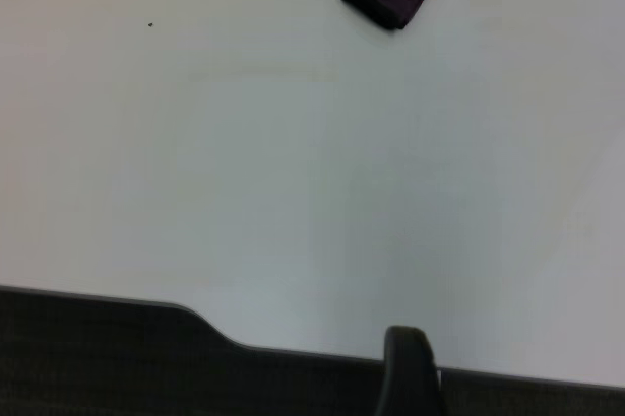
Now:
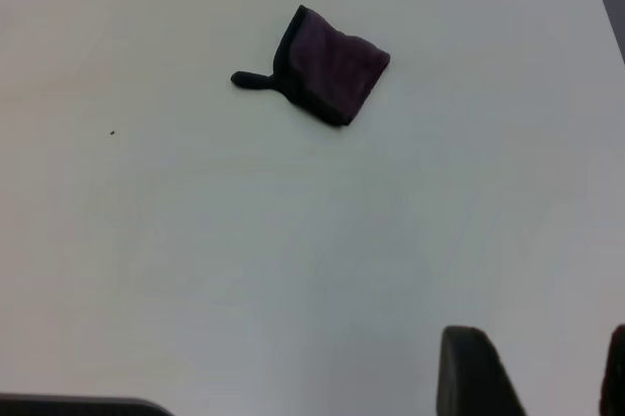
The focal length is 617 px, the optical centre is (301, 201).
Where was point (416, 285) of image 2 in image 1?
[462, 208]
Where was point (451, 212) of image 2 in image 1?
[507, 131]
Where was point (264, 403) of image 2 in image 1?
[299, 317]
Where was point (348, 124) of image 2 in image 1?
[402, 28]
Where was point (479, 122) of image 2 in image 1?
[548, 31]
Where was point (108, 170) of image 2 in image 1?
[145, 67]
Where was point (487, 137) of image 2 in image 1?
[555, 49]
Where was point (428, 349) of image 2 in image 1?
[469, 275]
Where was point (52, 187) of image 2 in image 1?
[88, 82]
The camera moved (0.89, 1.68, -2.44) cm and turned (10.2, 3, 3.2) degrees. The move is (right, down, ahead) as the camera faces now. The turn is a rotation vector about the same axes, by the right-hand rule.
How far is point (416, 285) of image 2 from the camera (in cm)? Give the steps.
In image 1: (462, 208)
Lens distortion: small
With the camera's turn undone = (462, 208) rotated by (-10.2, -3, -3.2) degrees = (433, 310)
Shift in y = 310 - 285 = 25 px
Pixels from centre = 310 - 201 = 109 px
Depth = (focal length × move down - pixels from centre × move ahead) / shift = (617 × 1.68 - 109 × (-2.44)) / 25 = (1036.56 - (-265.96)) / 25 = 1302.52 / 25 = 52.1 cm
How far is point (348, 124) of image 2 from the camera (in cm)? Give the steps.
In image 1: (402, 28)
Lens distortion: small
With the camera's turn undone = (402, 28) rotated by (-10.2, -3, -3.2) degrees = (360, 139)
Shift in y = 139 - 124 = 15 px
Pixels from centre = 139 - 201 = -62 px
Depth = (focal length × move down - pixels from centre × move ahead) / shift = (617 × 1.68 - (-62) × (-2.44)) / 15 = (1036.56 - 151.28) / 15 = 885.28 / 15 = 59.0 cm
